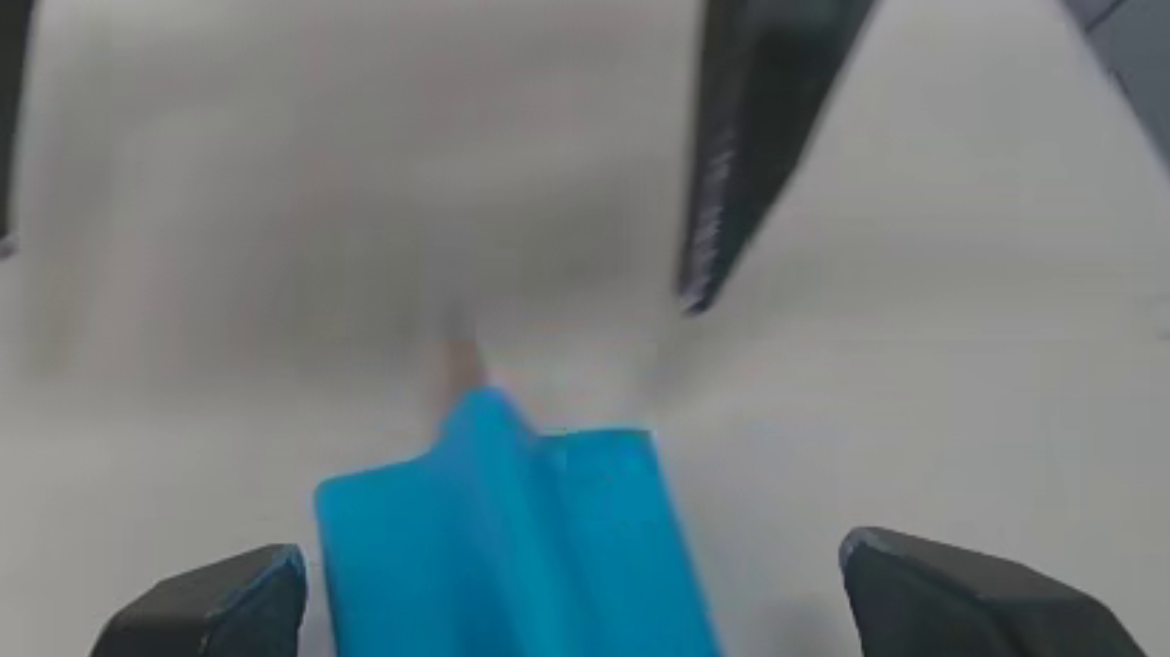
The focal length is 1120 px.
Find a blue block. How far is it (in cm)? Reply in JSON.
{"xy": [511, 581], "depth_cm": 9.2}
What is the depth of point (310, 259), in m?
0.14
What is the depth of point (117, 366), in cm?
13.4
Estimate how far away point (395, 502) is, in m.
0.10
